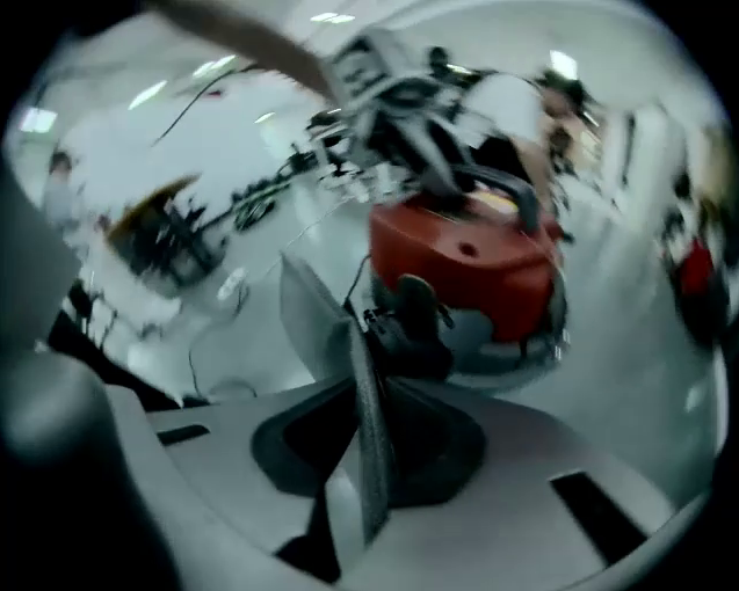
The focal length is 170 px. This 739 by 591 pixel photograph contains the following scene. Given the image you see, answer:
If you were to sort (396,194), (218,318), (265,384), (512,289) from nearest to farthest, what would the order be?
1. (512,289)
2. (265,384)
3. (218,318)
4. (396,194)

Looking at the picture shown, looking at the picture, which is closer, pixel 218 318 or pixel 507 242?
pixel 507 242

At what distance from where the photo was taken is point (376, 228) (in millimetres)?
178

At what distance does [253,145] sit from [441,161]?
15.078 feet

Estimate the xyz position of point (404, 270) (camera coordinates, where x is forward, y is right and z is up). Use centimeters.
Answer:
(15.0, 3.0, 2.2)

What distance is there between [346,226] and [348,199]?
2.275 ft

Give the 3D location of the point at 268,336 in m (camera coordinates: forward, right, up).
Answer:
(0.667, -0.421, -0.174)

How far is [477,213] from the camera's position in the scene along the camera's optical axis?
0.498 ft

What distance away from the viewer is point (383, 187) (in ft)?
5.161

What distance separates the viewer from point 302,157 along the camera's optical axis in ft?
15.736

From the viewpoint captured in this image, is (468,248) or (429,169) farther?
(429,169)

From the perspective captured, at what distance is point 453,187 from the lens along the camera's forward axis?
0.535ft

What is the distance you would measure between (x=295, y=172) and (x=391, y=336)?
7.054 m

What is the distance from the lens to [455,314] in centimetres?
12.7

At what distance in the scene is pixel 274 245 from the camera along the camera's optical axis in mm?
1271

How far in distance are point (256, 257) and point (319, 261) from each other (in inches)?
23.92

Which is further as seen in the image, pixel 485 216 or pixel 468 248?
pixel 485 216

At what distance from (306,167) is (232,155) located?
317.9 centimetres

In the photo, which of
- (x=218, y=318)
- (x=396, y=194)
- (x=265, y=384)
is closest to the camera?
(x=265, y=384)

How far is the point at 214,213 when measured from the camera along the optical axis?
2.747 meters

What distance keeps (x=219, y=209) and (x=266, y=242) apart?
300.2cm

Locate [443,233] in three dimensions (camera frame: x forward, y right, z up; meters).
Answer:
(0.134, 0.062, 0.051)

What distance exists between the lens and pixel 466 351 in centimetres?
13.6
